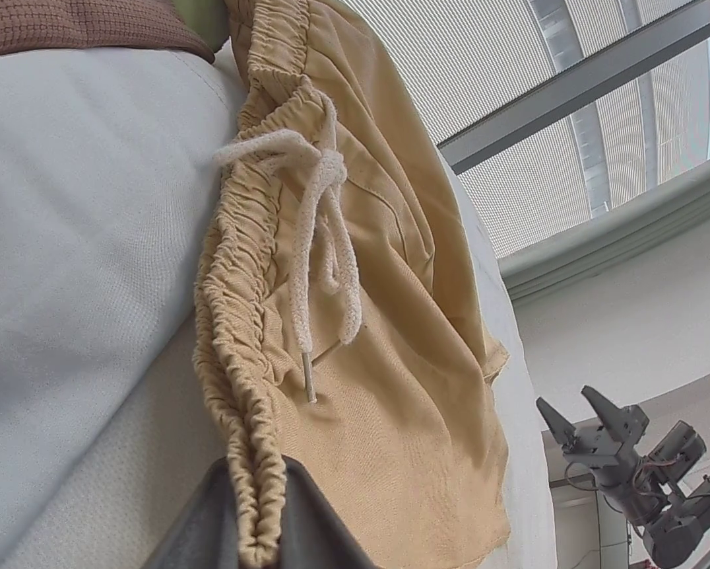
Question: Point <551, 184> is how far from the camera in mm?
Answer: The range from the camera to point <551, 184> is 1574 mm.

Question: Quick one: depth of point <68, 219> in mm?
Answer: Point <68, 219> is at a depth of 57 mm.

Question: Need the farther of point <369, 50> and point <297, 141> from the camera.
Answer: Out of point <369, 50> and point <297, 141>, the one further from the camera is point <369, 50>.

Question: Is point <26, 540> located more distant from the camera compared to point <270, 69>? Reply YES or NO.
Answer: NO

